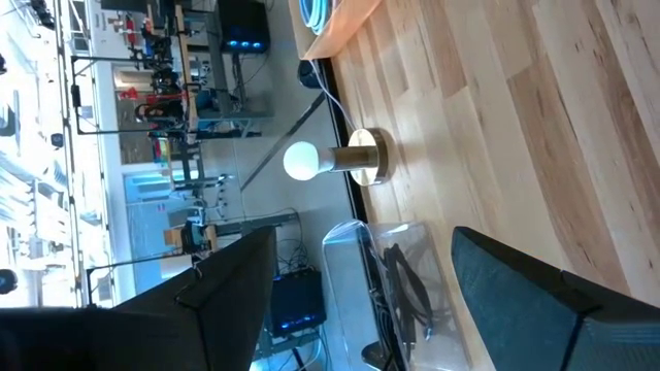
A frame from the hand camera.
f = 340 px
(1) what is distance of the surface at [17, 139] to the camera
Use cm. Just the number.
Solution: 361.6
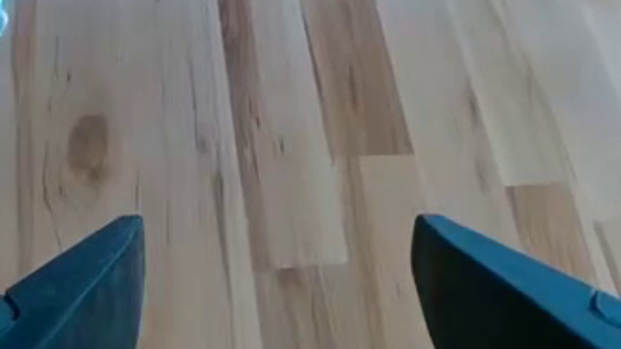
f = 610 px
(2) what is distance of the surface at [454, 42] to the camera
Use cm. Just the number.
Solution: 34.0
